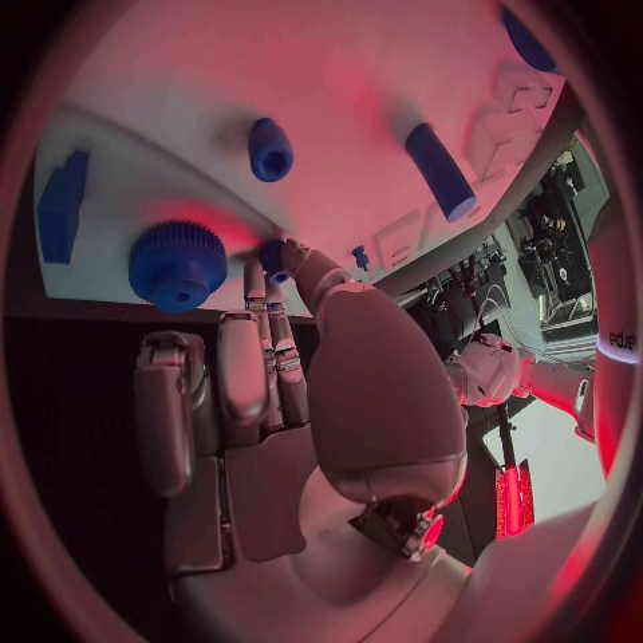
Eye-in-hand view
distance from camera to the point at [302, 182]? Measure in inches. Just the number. 3
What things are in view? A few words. Robotic hand, blue gear, blue cylinder, other blue parts, pale surface, robot arm
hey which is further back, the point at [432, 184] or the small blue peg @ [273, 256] small blue peg @ [273, 256]
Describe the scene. A robotic hand is pinching a small blue part between its thumb and fingers over a pale surface. Other blue parts, including a toothed gear and a cylinder, are spread around on the surface. The view is round and tinted by reddish light, with more robotic equipment off to the right.
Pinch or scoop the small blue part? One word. Pinch
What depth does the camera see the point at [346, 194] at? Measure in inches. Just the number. 4
